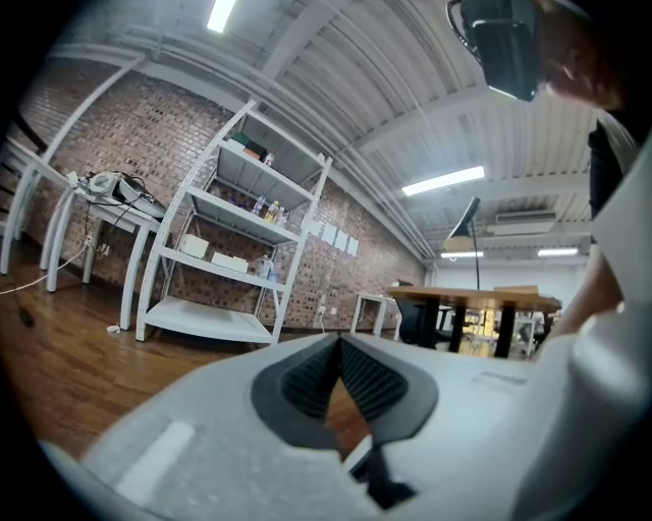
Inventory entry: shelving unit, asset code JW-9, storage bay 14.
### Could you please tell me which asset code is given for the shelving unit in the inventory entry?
The asset code given for the shelving unit is JW-9.

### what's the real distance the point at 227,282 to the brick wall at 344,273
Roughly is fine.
1.6 m

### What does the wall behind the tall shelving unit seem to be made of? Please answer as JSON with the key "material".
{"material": "brick"}

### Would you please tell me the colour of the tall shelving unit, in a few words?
It is white.

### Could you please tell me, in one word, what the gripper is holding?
Nothing

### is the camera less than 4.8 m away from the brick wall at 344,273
yes

